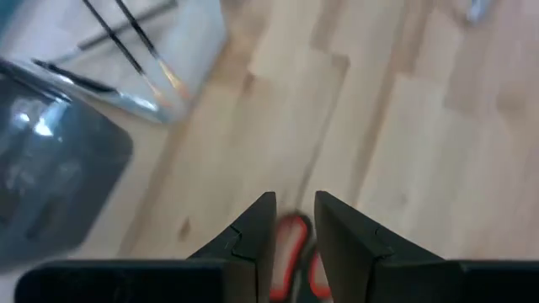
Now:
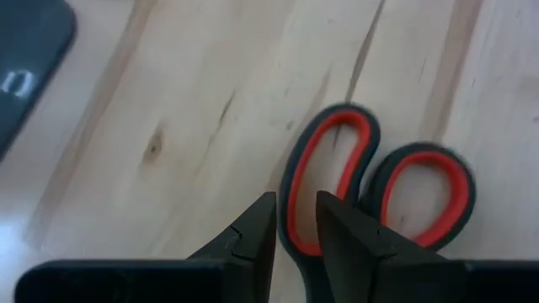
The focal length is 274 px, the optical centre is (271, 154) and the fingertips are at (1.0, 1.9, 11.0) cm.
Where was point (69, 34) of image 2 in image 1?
[128, 156]
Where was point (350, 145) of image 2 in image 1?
[297, 235]
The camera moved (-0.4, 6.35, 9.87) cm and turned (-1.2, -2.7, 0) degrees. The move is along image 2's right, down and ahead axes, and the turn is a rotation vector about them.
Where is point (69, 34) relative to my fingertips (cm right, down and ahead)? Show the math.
Same point in image 1: (128, 156)
Lens distortion: small
Without the rotation = (128, 156) rotated by (1.2, 2.7, 0) degrees = (144, 150)
Parallax in y = 150 - 34 = 116 px
Pixels from centre = 150 - 154 = -4 px
Depth = (focal length * move down - pixels from centre * move ahead) / parallax = (274 * 6.35 - (-4) * 9.87) / 116 = (1739.9 - (-39.48)) / 116 = 1779.38 / 116 = 15.3 cm
Right of the camera ≈ -11.5 cm
Down from the camera ≈ -6.8 cm
From the fingertips = (right, down, depth) - fingertips = (-11.5, -6.8, 15.3) - (1.0, 1.9, 11.0) = (-12.5, -8.7, 4.3) cm
Between the fingers? no
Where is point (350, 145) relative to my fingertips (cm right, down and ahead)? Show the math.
Same point in image 1: (297, 235)
Lens distortion: small
Without the rotation = (297, 235) rotated by (1.2, 2.7, 0) degrees = (310, 229)
Parallax in y = 229 - 145 = 84 px
Pixels from centre = 229 - 154 = 75 px
Depth = (focal length * move down - pixels from centre * move ahead) / parallax = (274 * 6.35 - 75 * 9.87) / 84 = (1739.9 - 740.25) / 84 = 999.65 / 84 = 11.9 cm
Right of the camera = (x - centre x) * depth / focal length = (350 - 271) * 11.9 / 274 = 3.4 cm
Down from the camera = (y - centre y) * depth / focal length = (145 - 154) * 11.9 / 274 = -0.4 cm
From the fingertips = (right, down, depth) - fingertips = (3.4, -0.4, 11.9) - (1.0, 1.9, 11.0) = (2.4, -2.3, 0.9) cm
Between the fingers? no
